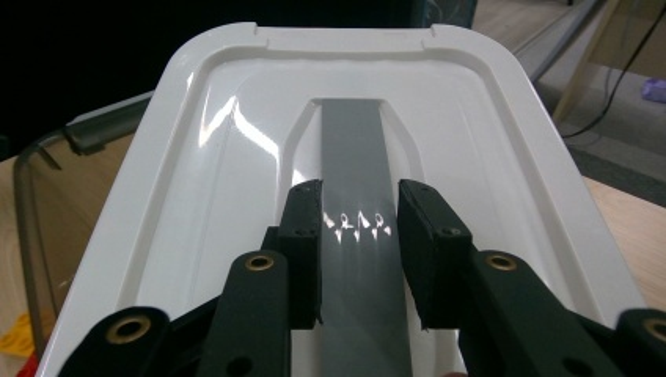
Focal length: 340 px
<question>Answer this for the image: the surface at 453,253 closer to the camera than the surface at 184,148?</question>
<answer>Yes</answer>
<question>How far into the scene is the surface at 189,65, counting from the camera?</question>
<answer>~15.9 centimeters</answer>
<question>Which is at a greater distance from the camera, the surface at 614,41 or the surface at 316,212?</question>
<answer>The surface at 614,41</answer>
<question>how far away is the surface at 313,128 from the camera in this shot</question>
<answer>~13.9 centimeters</answer>
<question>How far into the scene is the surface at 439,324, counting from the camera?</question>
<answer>~7.8 centimeters</answer>
